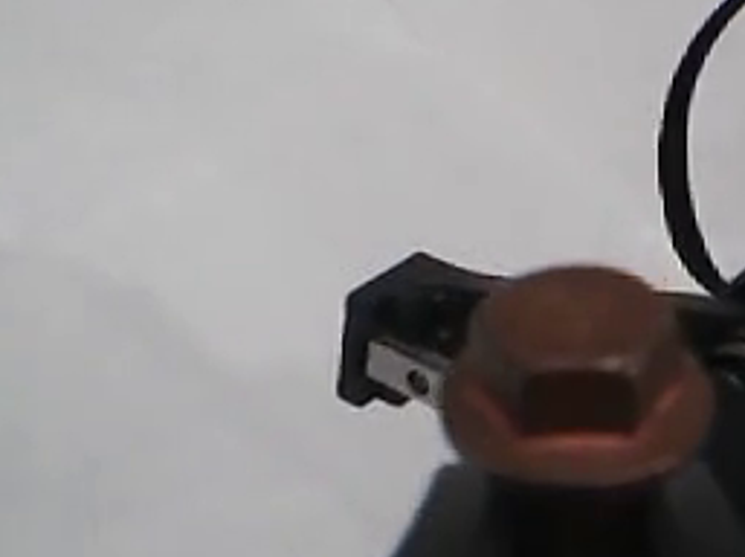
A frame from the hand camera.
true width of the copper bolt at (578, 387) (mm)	19
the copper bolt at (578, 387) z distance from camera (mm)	99
